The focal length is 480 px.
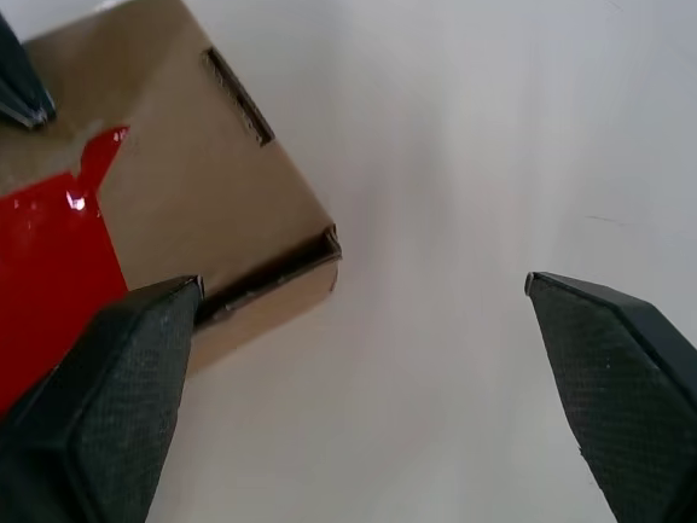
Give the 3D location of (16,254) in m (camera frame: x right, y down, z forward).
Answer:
(-0.081, -0.002, 0.114)

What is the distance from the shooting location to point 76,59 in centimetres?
13.3

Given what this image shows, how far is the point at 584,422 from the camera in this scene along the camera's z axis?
0.081 m

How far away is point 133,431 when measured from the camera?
67mm

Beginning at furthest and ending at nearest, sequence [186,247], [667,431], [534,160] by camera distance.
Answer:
[534,160] > [186,247] > [667,431]

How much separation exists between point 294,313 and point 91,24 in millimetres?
104

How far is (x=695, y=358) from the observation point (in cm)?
6.4

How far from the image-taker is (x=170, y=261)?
11.3 cm

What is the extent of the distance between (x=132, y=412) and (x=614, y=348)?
0.071m

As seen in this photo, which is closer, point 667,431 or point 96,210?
point 667,431

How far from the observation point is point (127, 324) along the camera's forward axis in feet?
0.230

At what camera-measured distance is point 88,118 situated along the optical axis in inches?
4.97

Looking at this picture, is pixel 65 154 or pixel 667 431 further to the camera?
pixel 65 154

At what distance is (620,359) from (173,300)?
0.072 m

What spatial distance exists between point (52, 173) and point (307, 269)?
7.1 centimetres

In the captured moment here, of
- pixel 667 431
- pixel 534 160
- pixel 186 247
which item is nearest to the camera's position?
pixel 667 431

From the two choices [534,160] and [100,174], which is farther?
[534,160]

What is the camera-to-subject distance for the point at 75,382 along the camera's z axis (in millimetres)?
60

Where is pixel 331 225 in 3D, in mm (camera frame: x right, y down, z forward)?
(-4, -9, 116)

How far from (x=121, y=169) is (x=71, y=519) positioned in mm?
88

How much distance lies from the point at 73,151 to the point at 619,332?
130mm

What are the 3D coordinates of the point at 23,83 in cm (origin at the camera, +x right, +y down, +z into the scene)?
(-8.1, -4.4, 11.6)

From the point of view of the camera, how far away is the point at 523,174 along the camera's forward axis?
178 mm
